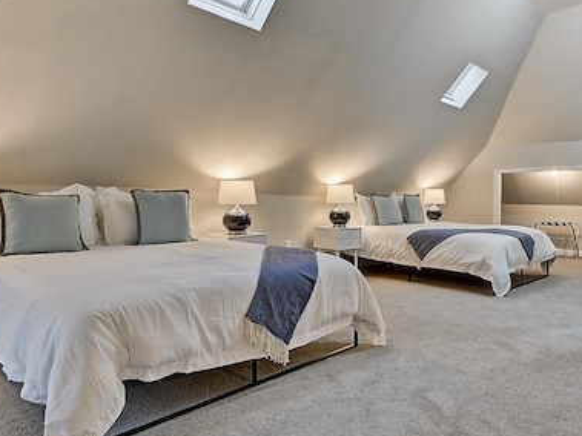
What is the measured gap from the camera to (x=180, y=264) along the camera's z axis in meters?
2.89

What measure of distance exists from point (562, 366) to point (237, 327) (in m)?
1.83

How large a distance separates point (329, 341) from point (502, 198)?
19.4ft

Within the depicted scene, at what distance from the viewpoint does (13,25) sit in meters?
2.97

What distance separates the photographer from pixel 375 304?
9.85 feet

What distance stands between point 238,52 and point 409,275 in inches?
122

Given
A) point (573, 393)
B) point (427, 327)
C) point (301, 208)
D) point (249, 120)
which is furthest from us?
point (301, 208)

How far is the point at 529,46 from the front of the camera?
5417 millimetres

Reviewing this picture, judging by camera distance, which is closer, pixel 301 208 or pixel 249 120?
pixel 249 120

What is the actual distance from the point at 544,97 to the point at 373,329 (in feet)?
15.3

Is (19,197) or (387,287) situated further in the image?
(387,287)

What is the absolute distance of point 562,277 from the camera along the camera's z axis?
5095 millimetres

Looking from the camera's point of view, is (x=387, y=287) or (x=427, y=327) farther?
(x=387, y=287)

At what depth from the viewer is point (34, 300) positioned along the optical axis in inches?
89.1

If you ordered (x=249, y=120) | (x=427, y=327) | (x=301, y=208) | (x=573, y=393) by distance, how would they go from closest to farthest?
(x=573, y=393) → (x=427, y=327) → (x=249, y=120) → (x=301, y=208)

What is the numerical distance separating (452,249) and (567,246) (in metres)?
3.71

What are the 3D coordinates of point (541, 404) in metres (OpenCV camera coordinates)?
(1.17, 0.88, 2.05)

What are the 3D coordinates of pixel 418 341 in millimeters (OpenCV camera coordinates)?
(865, 835, 3079)

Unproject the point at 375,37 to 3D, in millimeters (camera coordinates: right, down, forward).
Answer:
(772, -1636, 4138)

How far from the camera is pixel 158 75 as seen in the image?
12.1ft

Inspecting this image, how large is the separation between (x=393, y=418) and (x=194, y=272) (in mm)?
1268

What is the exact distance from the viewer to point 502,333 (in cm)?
313

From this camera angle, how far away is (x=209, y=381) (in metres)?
2.63
